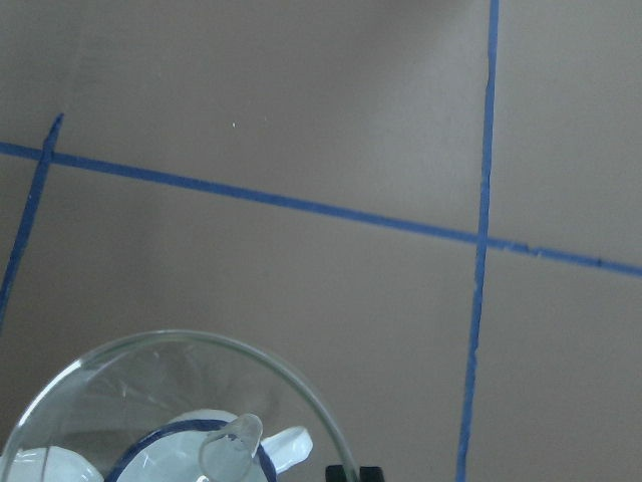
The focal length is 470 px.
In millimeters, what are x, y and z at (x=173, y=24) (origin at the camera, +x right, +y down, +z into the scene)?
(-140, -207, 441)

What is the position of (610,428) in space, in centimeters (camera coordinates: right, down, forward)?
(27.1, 17.3, 43.6)

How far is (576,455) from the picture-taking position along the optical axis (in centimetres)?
42.5

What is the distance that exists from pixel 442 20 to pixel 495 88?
0.09 meters

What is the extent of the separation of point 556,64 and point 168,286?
1.522 ft

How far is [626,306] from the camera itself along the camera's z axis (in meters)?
0.46

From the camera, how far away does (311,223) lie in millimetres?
427

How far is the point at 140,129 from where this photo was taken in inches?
16.43

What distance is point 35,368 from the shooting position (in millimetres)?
367

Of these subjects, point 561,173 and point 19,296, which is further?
point 561,173

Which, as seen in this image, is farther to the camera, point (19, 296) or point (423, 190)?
point (423, 190)

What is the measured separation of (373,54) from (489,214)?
7.76 inches

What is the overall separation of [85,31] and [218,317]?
28.8cm

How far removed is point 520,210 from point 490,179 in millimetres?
43

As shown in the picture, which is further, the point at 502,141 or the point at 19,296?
the point at 502,141

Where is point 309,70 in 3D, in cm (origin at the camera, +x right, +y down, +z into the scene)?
(-1.2, -16.9, 45.6)

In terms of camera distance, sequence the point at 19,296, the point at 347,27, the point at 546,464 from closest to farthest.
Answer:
the point at 19,296 → the point at 546,464 → the point at 347,27

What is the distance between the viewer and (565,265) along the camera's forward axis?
46.2 centimetres

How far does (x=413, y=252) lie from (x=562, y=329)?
6.40 inches

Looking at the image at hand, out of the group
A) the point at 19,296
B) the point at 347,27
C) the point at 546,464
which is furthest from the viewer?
the point at 347,27

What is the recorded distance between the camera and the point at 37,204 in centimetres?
39.0

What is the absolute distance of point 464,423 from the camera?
41.5 cm

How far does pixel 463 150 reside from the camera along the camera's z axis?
18.42 inches
